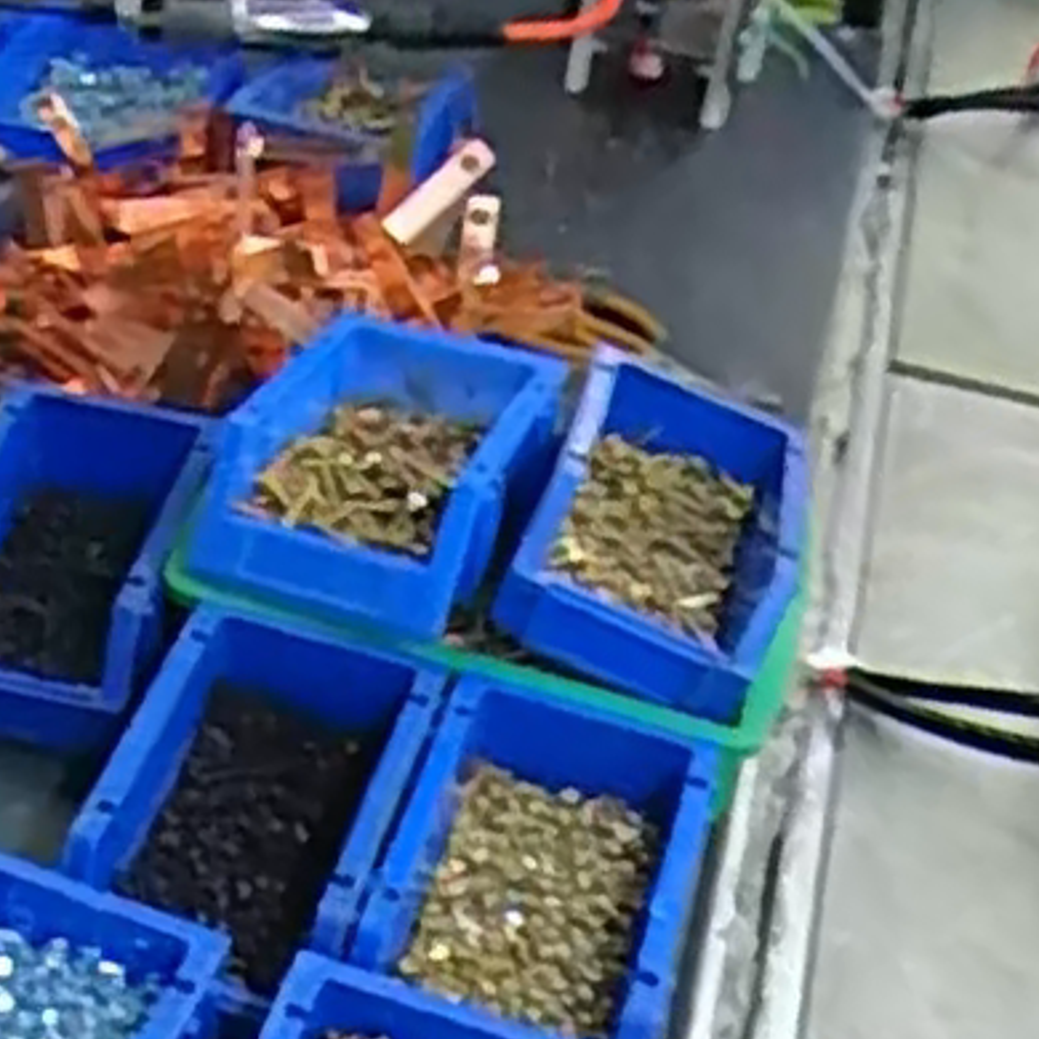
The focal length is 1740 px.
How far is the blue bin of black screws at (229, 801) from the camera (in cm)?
63.2
